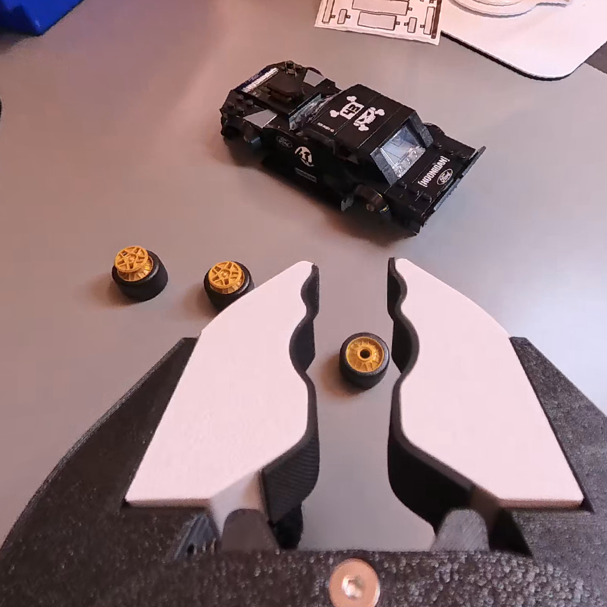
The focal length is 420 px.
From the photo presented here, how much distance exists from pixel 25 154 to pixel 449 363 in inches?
12.23

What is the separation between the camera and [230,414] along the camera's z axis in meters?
0.08

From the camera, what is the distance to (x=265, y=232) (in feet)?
0.82

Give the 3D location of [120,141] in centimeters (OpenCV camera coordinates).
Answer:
(-11.8, -10.9, 29.5)

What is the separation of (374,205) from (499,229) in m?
0.08

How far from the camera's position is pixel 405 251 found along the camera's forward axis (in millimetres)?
237

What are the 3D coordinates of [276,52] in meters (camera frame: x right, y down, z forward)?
(-0.019, -0.204, 0.340)

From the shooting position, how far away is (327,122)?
9.26 inches

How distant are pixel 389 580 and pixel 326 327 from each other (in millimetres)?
168

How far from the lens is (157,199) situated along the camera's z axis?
268mm

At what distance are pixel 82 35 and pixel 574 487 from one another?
0.44m

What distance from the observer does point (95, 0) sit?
0.39 m

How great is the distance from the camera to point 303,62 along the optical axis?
33.2 cm

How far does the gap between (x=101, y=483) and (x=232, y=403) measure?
0.90 inches

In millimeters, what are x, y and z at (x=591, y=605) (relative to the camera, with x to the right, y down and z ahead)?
(33, 34, 45)

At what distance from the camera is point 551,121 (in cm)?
28.5

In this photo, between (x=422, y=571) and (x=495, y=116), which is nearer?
(x=422, y=571)

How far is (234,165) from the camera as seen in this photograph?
0.28m

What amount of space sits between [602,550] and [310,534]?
5.47 inches
